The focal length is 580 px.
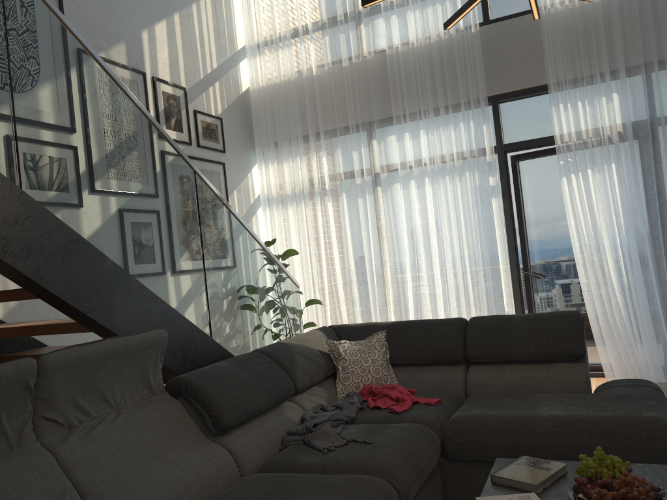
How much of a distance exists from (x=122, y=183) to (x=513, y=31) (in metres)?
3.77

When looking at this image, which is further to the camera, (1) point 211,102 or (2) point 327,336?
(1) point 211,102

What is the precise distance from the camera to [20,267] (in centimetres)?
204

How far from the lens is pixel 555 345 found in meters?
3.15

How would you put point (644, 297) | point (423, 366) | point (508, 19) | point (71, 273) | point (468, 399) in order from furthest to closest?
point (508, 19) → point (644, 297) → point (423, 366) → point (468, 399) → point (71, 273)

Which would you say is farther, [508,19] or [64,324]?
[508,19]

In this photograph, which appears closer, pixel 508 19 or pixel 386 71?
pixel 508 19

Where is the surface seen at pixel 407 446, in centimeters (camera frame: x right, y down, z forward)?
(30, 81, 238)

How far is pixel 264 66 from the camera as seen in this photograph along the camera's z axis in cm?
574

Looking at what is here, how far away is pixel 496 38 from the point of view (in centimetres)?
500

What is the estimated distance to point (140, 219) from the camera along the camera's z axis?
268 cm

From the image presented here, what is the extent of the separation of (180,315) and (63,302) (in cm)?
66

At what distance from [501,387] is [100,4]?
3.77m

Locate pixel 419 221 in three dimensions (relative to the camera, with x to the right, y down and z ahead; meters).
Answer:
(0.77, -0.25, 5.13)

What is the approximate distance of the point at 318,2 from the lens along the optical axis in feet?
18.2

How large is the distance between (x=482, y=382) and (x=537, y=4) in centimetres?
200

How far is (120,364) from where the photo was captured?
2250 millimetres

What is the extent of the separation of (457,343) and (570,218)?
74.6 inches

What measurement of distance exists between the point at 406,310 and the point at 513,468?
3.21 metres

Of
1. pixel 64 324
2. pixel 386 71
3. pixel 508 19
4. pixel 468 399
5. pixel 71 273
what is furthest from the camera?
pixel 386 71

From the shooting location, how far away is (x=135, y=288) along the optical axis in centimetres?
254

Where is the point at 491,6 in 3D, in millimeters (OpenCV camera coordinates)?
(1405, -2164, 5139)

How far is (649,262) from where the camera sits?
4.38 m
